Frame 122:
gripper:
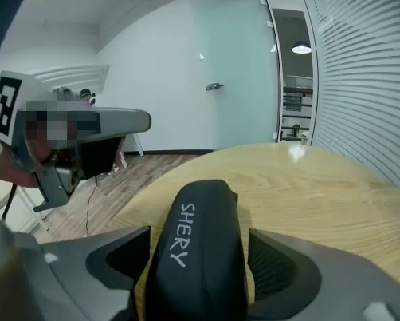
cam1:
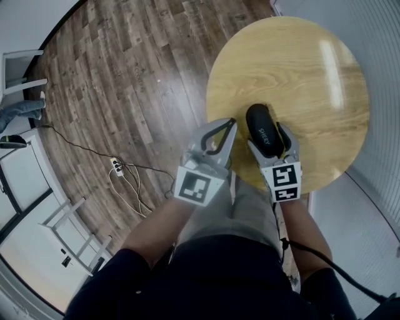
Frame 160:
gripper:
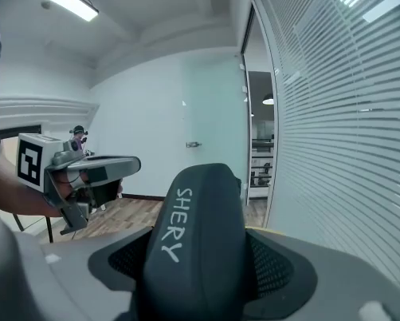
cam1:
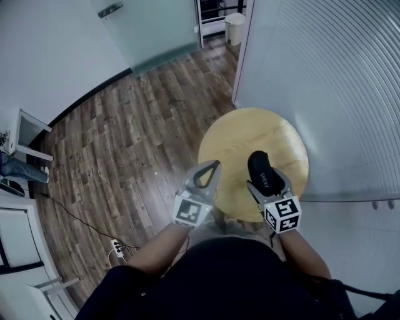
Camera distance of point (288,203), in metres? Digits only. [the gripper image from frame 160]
0.61
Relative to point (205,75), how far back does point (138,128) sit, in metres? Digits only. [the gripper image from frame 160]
0.35
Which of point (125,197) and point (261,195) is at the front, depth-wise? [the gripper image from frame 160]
point (261,195)
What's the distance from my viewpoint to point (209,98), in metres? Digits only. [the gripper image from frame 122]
1.57
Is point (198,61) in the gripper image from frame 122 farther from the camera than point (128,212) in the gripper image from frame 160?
nope
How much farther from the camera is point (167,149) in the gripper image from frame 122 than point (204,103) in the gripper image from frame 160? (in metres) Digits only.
0.58
